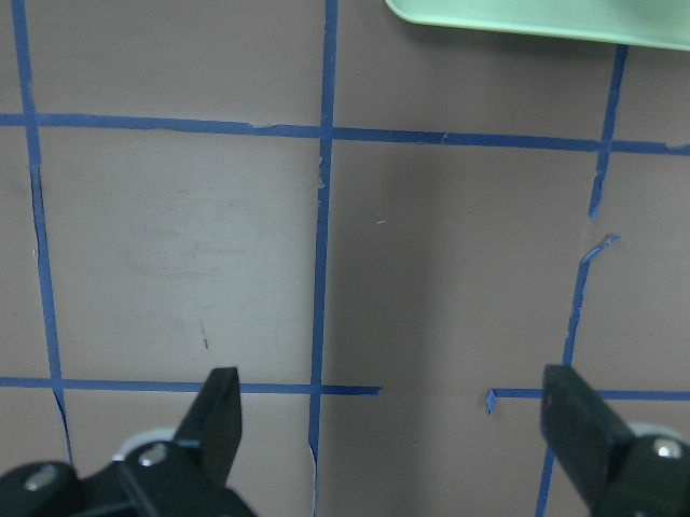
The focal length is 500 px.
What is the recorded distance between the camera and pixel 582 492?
11.7 cm

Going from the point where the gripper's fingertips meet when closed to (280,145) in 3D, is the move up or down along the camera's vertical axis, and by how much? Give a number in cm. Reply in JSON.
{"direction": "up", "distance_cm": 13.1}

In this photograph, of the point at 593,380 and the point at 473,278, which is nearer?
the point at 473,278

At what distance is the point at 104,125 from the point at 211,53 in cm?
10.6

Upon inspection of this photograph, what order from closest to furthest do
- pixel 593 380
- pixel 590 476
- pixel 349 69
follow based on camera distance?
pixel 590 476
pixel 349 69
pixel 593 380

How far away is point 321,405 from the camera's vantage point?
483mm

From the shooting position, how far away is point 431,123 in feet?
1.377

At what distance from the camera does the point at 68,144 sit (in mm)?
410

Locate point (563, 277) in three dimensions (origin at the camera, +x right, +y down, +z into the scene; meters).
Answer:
(0.192, 0.019, 0.461)

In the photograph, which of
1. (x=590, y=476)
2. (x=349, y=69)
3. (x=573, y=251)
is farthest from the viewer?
(x=573, y=251)

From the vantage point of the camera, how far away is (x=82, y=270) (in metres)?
0.438

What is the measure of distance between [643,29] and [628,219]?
15.7cm

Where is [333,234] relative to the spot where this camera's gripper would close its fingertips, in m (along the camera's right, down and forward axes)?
(-0.029, -0.058, 0.281)

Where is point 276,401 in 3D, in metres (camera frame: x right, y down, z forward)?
(-0.073, 0.138, 0.479)

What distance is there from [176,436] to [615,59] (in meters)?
0.444

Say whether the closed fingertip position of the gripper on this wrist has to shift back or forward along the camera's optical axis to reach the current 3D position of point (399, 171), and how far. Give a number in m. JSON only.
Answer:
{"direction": "forward", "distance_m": 0.270}

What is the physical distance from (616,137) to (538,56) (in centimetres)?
9.8

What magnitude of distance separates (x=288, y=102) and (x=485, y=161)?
17.2cm

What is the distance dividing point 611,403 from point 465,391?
14.9cm

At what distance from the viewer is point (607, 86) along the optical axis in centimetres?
41.9

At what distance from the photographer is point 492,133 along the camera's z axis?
42.4 centimetres

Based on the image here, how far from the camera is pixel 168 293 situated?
44.7 centimetres

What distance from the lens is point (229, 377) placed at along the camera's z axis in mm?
136

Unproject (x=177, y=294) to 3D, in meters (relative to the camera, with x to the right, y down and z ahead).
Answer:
(-0.156, 0.034, 0.447)

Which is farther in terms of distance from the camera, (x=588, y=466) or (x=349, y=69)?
(x=349, y=69)

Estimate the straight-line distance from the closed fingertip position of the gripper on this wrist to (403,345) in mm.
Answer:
316

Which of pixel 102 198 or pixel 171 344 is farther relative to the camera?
pixel 171 344
